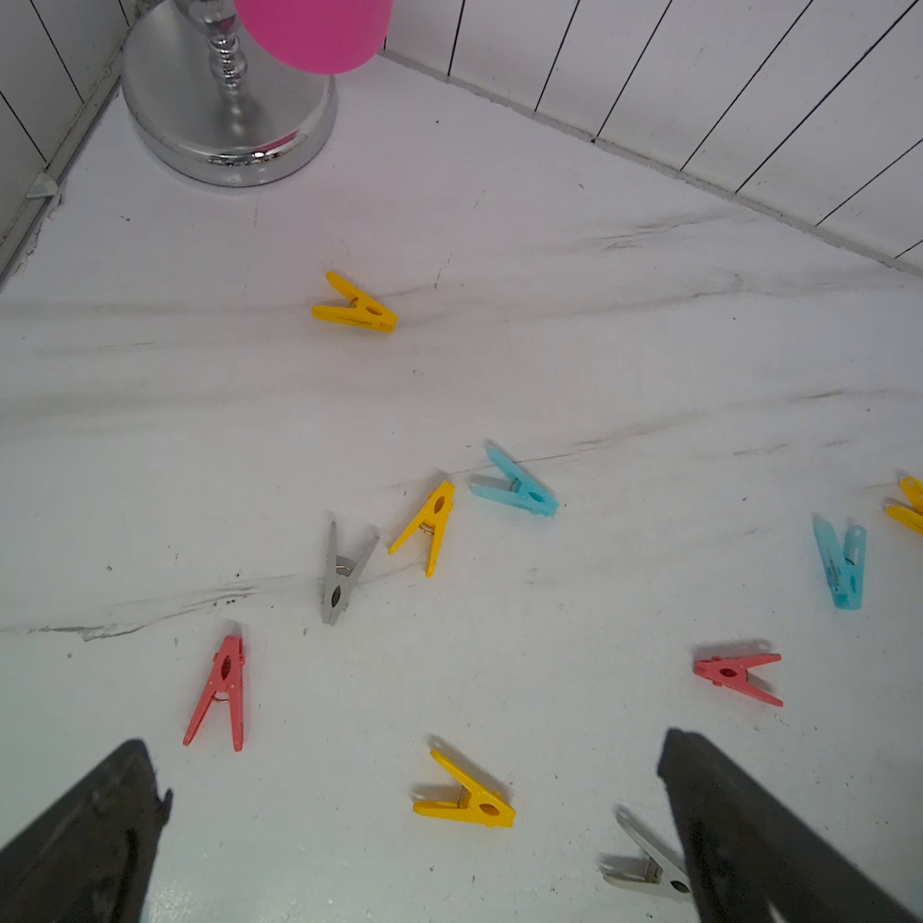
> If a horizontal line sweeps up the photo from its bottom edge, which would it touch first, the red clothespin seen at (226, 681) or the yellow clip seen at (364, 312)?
the red clothespin
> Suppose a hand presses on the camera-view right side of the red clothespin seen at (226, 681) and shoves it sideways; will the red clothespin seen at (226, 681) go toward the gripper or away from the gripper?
away from the gripper
